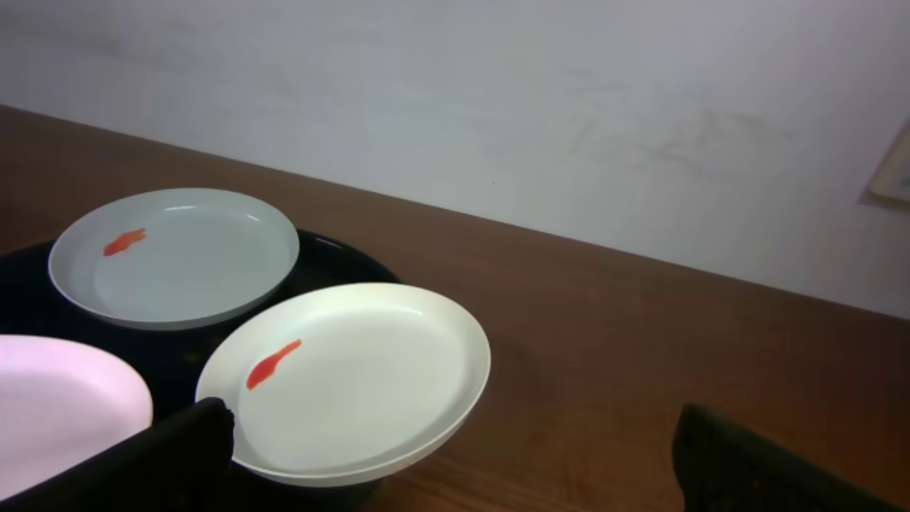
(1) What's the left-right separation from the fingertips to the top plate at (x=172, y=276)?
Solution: Left: 24.6 cm
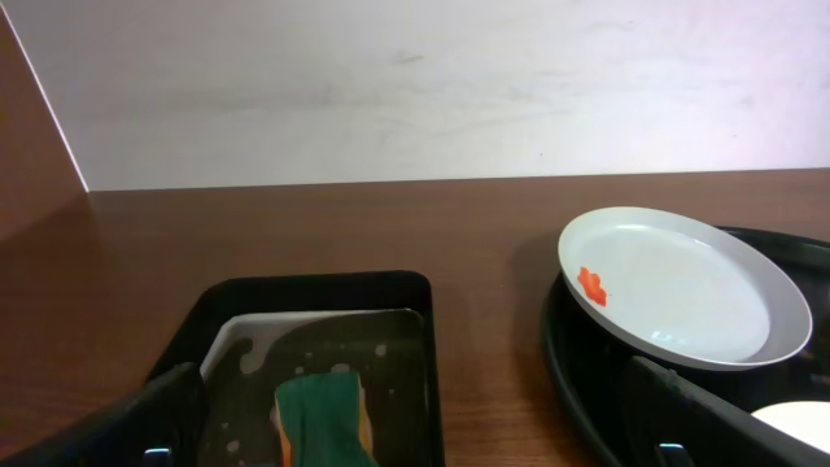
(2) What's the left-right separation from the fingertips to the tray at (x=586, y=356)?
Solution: Right: 12.5 cm
